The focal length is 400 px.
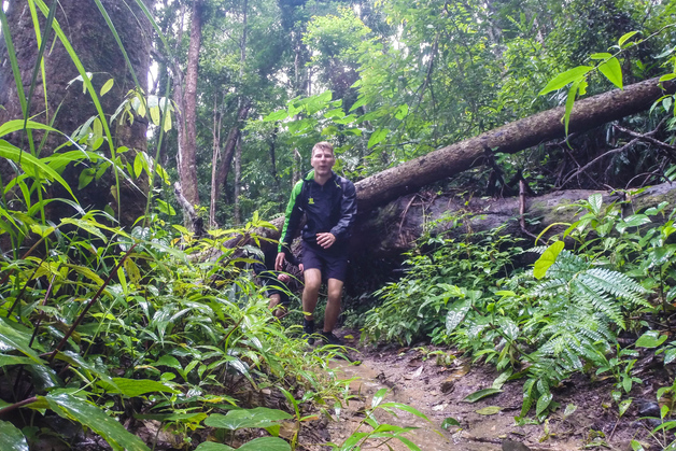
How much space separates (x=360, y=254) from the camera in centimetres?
569

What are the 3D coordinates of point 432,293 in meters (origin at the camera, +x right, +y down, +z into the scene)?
(0.85, 0.61, 3.62)

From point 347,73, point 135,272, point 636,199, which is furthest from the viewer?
point 347,73

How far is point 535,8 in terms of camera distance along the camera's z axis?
7384mm

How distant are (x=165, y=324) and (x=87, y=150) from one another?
33.5 inches

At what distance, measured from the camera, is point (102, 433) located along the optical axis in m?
0.75

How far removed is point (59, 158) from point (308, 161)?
6795mm

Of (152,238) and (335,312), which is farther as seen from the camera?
(335,312)

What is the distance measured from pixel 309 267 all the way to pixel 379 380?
1.67 meters

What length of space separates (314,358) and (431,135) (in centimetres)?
444

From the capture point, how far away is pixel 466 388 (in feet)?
8.14

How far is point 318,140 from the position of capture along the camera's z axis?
6.53 m

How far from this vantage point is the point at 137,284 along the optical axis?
1.70 m

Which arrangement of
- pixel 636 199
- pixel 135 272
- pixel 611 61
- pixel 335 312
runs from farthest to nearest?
pixel 335 312, pixel 636 199, pixel 135 272, pixel 611 61

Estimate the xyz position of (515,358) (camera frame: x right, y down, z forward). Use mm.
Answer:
(1007, 757, 2297)

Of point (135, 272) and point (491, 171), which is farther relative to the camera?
point (491, 171)

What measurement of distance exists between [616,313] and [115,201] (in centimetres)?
259

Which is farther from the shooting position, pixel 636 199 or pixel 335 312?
pixel 335 312

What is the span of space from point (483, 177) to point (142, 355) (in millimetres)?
4593

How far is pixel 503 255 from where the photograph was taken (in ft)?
11.9

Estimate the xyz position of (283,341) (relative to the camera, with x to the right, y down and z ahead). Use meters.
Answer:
(-0.30, 0.65, 2.27)

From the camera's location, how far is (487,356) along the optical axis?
8.56ft

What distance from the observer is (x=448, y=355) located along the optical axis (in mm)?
2985
